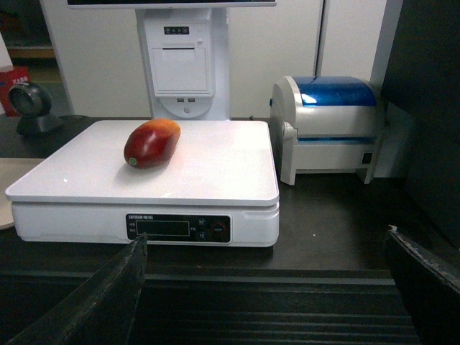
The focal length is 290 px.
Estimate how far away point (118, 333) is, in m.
0.08
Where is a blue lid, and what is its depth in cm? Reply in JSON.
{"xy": [334, 126], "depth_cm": 48.3}
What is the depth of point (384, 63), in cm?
48.8
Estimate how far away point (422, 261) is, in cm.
8.2
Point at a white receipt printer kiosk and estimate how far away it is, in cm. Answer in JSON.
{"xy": [180, 62], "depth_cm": 57.1}
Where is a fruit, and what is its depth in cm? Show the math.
Pixel: (152, 142)
Opposite edges: (129, 135), (174, 151)
Span in the image = √((174 - 129)² + (151 - 135)²) = 48 px
True span ≈ 6.3 cm
Depth = focal length × true span / span in the image = 290 × 6.3 / 48 = 38.1 cm
